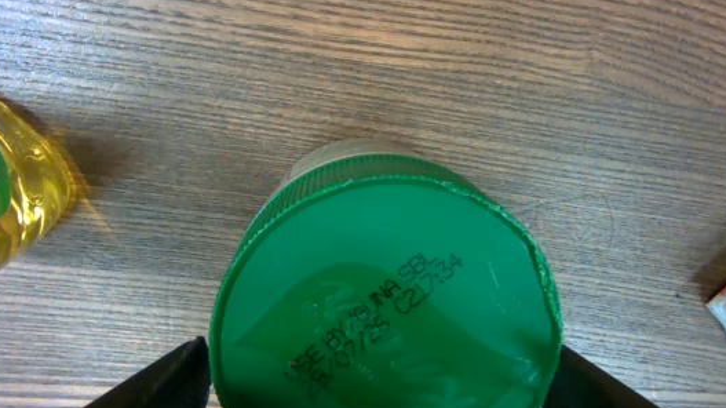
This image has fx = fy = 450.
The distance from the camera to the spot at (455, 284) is 0.08 metres.
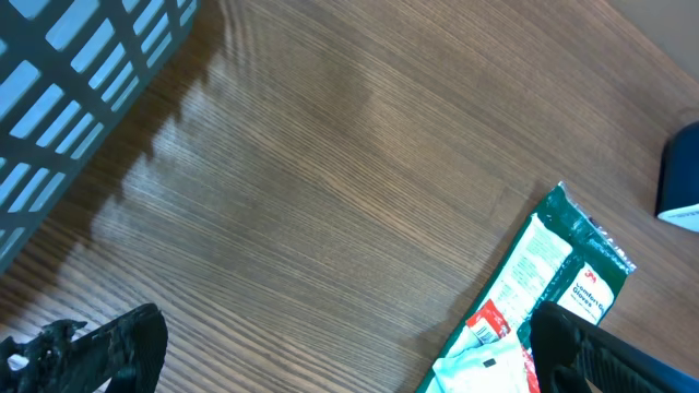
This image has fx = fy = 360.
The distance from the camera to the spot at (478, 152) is 0.35 metres.
